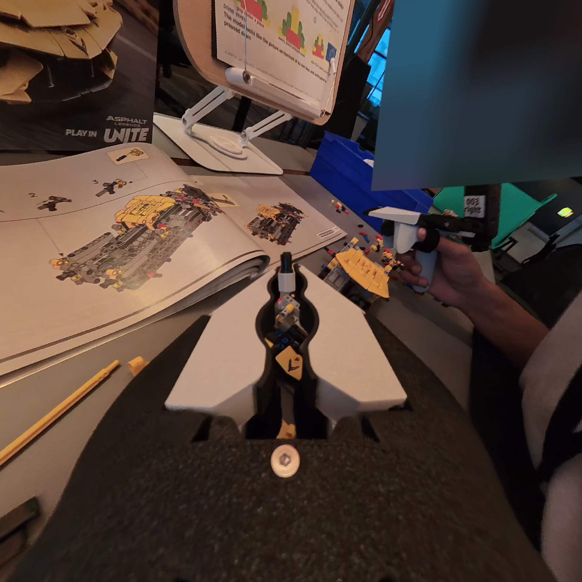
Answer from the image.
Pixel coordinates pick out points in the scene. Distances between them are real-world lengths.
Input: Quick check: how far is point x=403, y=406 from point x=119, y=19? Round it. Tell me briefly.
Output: Approximately 38 centimeters.
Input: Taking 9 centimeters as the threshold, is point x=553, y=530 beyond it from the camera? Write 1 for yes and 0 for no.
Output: 1
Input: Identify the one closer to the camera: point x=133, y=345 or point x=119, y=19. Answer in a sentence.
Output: The closer one is point x=133, y=345.
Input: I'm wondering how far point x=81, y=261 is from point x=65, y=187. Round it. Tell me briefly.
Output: About 9 centimeters, straight-line.
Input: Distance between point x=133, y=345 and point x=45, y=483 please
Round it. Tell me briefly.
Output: Around 8 centimeters, point to point.
